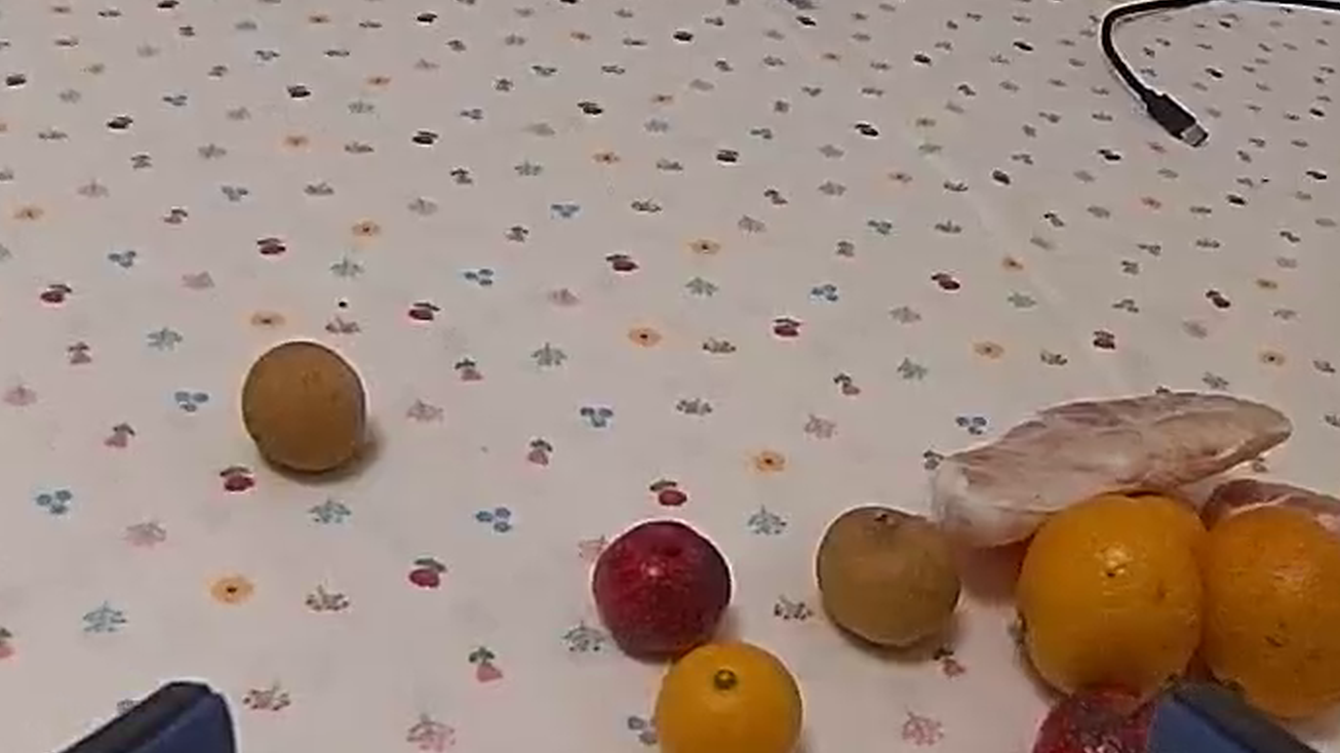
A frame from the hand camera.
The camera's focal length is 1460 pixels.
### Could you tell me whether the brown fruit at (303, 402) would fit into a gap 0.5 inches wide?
No

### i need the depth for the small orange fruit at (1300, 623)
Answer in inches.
Maybe 10.1 inches.

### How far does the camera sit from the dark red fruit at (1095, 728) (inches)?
9.6 inches.

